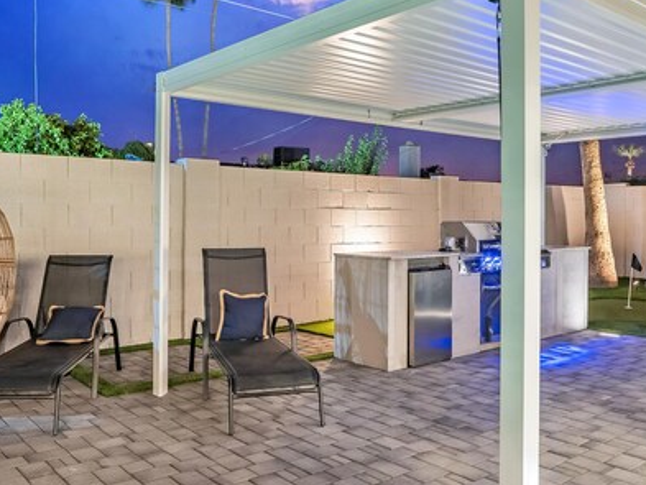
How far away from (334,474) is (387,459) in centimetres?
45

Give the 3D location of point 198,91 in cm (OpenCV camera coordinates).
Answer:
(-127, -154, 597)

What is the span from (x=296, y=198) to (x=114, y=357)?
353 centimetres

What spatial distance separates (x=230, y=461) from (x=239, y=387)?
0.62 m

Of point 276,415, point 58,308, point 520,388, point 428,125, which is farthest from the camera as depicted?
point 428,125

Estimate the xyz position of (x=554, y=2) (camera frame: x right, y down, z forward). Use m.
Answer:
(1.47, -1.52, 3.69)

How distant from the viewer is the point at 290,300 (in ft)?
30.0

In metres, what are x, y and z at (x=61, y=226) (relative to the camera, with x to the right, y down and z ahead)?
(-3.15, -0.20, 7.19)

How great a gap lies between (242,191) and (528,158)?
20.7ft

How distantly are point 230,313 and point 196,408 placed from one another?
101 cm

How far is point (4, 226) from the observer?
6143 mm

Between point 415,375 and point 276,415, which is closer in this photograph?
point 276,415

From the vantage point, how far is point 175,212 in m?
8.04

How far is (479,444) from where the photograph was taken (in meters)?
4.48

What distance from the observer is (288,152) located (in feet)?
36.7

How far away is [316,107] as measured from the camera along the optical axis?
7.17 metres

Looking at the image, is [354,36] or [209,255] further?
[209,255]

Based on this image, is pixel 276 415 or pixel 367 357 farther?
pixel 367 357

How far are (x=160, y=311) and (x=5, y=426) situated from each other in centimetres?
159

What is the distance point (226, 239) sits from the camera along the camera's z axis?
8.43 metres

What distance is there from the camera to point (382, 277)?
21.5 feet

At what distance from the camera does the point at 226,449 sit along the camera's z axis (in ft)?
14.4

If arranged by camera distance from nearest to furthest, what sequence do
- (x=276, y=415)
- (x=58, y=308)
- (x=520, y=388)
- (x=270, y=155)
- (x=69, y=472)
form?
1. (x=520, y=388)
2. (x=69, y=472)
3. (x=276, y=415)
4. (x=58, y=308)
5. (x=270, y=155)
